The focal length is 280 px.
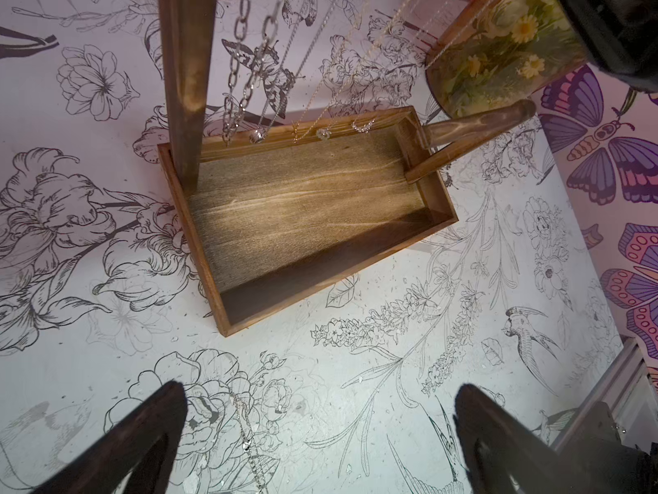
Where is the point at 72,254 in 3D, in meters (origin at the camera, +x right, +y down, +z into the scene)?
(-0.194, 0.005, 0.204)

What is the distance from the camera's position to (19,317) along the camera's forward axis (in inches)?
7.28

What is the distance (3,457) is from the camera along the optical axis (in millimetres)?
171

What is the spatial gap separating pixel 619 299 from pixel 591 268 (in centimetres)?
10.2

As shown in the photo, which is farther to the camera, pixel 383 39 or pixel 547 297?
pixel 547 297

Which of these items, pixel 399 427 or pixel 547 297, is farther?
pixel 547 297

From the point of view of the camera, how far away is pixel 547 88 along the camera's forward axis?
610mm

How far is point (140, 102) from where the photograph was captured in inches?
9.58

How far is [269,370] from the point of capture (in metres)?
0.255

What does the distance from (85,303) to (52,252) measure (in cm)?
4.2

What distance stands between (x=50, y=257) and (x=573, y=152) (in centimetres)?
84.9

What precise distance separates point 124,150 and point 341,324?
25.2 centimetres

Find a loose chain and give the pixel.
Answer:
(248,431)

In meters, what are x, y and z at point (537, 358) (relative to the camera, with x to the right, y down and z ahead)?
(0.322, 0.160, 0.439)

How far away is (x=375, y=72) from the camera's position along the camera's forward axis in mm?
390

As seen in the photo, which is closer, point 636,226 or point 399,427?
point 399,427

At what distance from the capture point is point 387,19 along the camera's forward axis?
1.397ft

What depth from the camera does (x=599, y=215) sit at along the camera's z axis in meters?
0.590
